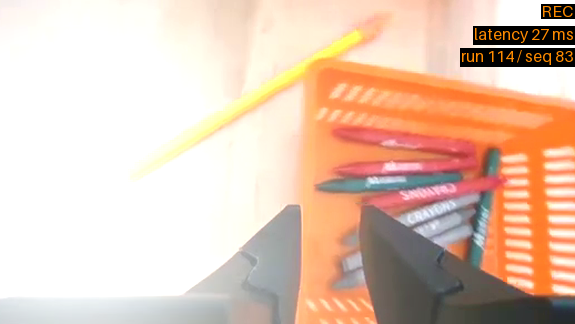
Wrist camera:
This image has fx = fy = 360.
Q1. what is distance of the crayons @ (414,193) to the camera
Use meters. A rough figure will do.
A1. 0.20 metres

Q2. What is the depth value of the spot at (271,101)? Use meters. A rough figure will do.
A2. 0.20 metres

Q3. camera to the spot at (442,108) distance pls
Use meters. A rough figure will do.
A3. 0.17 metres

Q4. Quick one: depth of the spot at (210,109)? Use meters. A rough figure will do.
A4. 0.19 metres

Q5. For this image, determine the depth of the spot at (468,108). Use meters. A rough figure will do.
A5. 0.17 metres

